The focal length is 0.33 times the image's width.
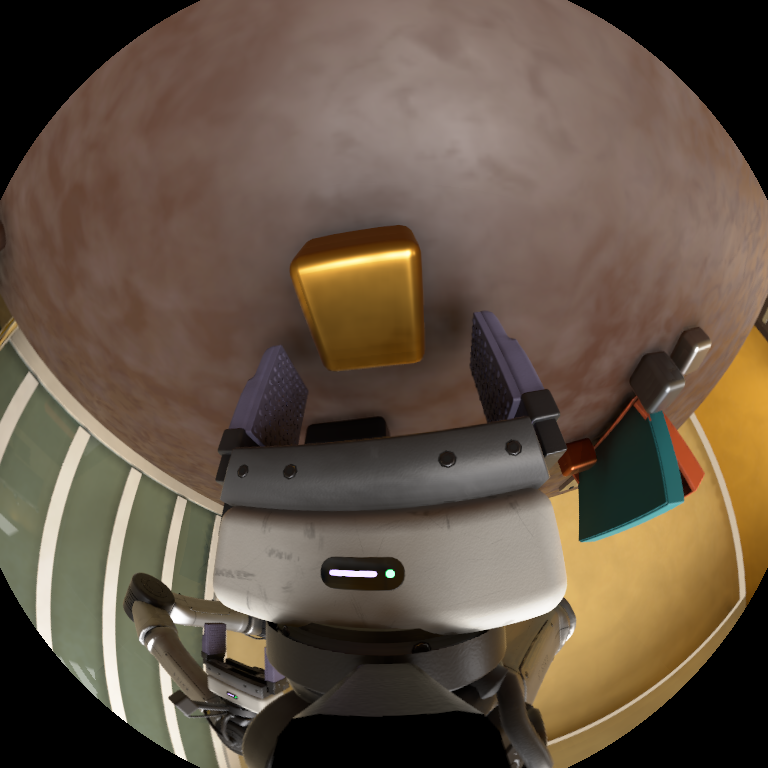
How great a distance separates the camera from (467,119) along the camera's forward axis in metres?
0.060

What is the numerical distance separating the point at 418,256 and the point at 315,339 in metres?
0.055

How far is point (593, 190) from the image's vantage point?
72mm

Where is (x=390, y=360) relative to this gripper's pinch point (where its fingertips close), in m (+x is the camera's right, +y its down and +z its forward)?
(0.005, 0.004, -0.014)

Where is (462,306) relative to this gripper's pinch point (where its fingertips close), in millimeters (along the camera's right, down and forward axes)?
(45, -28, 2)

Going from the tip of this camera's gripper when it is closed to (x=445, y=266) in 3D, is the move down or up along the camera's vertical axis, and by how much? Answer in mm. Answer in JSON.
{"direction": "up", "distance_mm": 43}

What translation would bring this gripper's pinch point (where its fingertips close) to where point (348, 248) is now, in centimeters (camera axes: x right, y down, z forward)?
(-1.0, -3.2, -5.0)

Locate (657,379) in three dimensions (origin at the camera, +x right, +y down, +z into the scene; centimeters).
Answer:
(24.6, -0.4, 13.6)

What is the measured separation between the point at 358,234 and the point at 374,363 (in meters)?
0.057

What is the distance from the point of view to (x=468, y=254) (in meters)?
0.110

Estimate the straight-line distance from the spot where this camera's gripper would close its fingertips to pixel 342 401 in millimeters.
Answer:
74

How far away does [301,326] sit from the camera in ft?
0.460

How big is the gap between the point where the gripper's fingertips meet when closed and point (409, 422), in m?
0.101

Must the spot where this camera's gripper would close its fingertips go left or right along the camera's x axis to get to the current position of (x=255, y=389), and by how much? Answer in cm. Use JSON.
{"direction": "left", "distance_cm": 5.4}

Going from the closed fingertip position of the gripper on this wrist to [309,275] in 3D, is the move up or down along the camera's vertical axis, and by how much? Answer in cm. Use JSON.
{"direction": "up", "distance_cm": 2.4}

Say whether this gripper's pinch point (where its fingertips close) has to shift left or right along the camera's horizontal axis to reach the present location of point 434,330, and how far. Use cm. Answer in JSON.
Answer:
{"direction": "right", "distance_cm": 3.1}

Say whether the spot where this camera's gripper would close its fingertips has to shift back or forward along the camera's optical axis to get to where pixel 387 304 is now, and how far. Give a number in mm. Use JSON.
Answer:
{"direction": "back", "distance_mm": 36}

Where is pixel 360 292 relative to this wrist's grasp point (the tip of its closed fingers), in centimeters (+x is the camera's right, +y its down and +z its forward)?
(-0.7, -1.9, -4.0)

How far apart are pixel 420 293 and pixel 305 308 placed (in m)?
0.045

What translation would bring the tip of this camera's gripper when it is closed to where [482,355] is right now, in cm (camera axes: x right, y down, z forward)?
(4.6, 0.2, -2.3)
